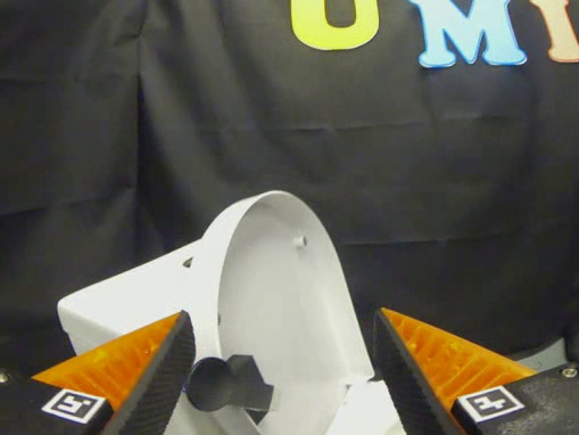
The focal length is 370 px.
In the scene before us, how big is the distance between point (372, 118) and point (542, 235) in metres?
0.679

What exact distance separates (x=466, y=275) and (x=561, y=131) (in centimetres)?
59.6

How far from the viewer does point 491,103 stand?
93.8 centimetres

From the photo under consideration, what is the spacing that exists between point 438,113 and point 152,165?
0.851 metres

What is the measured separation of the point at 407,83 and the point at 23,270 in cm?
116.3

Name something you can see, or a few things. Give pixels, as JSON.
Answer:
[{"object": "white plastic toilet lid", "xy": [276, 295]}, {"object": "short dark cylindrical knob", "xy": [220, 384]}, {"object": "white ceramic cistern", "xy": [129, 301]}]

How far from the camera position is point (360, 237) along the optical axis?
1.045 metres

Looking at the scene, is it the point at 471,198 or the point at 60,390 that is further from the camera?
the point at 471,198

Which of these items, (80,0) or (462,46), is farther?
(462,46)

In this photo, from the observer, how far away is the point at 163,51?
998mm

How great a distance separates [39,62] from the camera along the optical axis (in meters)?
0.701

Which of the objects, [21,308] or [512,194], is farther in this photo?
[512,194]

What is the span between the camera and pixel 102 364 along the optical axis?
0.108 meters

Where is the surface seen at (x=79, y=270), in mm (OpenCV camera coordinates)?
(-537, 176, 848)

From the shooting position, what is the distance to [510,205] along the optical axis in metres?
0.972

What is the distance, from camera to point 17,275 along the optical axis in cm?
69.4

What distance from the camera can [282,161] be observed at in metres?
1.043

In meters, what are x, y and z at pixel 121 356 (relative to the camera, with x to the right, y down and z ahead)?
(-0.060, 0.060, 0.117)
